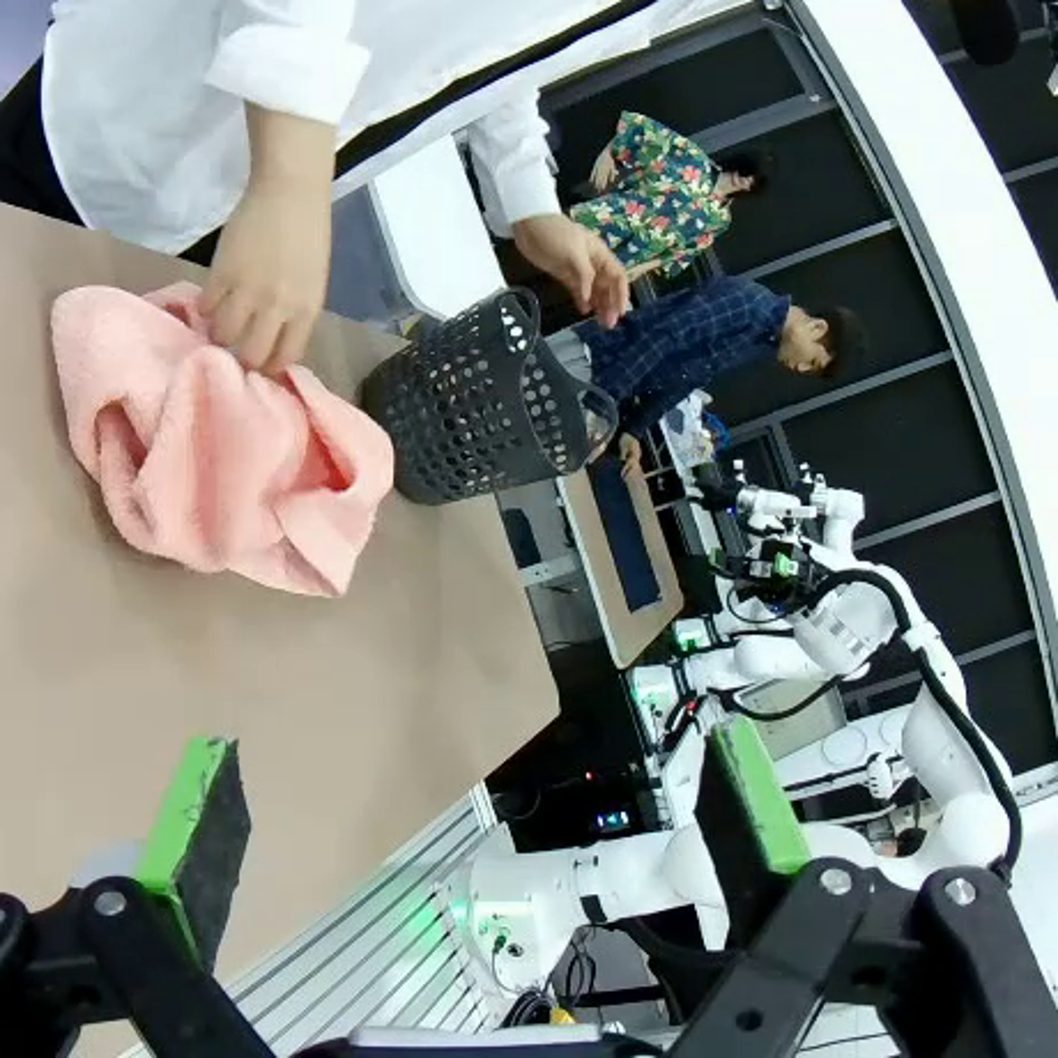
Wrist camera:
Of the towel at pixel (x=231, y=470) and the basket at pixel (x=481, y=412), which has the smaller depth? The towel is closest.
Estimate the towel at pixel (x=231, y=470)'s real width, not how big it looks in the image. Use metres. Looks like 0.151 m.
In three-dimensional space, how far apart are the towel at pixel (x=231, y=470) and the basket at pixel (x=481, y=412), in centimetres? Estimated: 39.3 cm.
